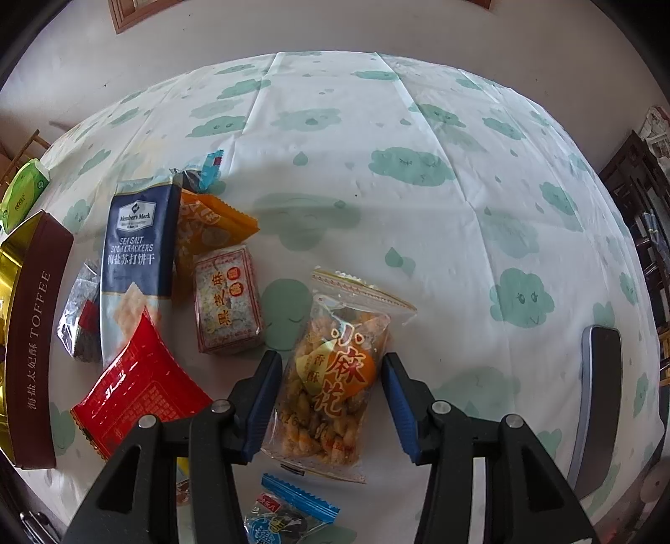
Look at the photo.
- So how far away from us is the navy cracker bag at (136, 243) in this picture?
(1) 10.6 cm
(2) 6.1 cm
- (1)
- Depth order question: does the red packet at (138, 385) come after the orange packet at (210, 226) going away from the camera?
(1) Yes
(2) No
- (2)
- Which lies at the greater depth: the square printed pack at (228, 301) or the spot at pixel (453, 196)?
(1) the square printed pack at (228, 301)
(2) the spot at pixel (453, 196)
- (2)
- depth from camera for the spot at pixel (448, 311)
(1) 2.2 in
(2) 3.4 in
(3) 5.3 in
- (3)
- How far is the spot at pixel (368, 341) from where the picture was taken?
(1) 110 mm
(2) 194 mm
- (1)
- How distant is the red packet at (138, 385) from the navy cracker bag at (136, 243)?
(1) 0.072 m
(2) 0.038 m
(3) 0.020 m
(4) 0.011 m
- (1)
